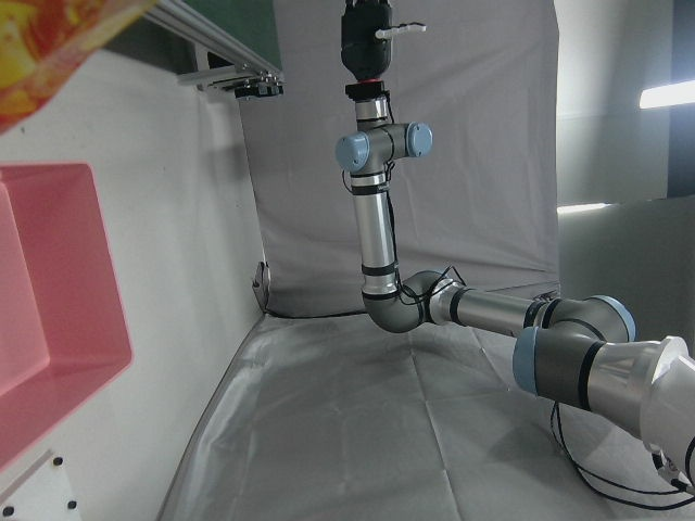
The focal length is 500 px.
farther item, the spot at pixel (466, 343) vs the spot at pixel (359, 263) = spot at pixel (359, 263)
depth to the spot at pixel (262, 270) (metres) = 1.54
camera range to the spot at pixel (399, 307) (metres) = 1.12
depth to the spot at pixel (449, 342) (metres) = 1.29
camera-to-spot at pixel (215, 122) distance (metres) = 1.28
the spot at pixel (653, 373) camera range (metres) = 0.69
